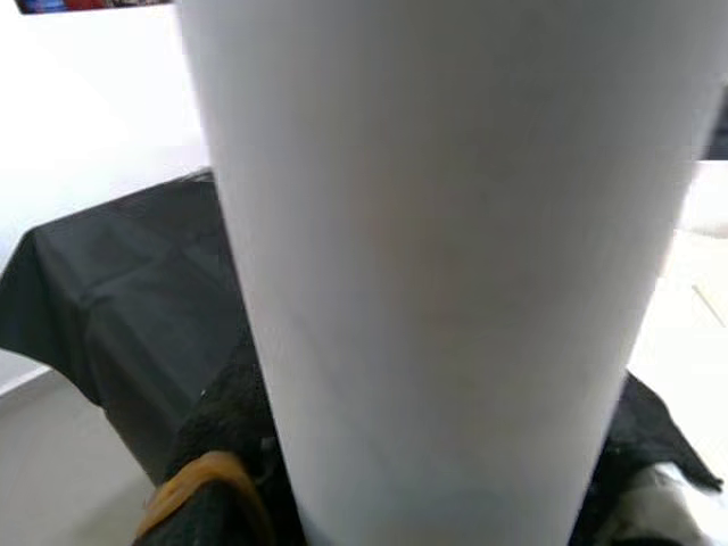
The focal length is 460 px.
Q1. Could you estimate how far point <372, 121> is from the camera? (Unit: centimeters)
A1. 4.0 cm

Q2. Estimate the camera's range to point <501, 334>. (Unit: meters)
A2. 0.049 m

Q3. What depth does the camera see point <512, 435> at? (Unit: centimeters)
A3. 5.7 cm

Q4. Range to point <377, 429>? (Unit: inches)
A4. 2.3 in

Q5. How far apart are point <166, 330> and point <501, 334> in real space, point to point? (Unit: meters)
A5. 0.259 m

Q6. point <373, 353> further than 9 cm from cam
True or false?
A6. false

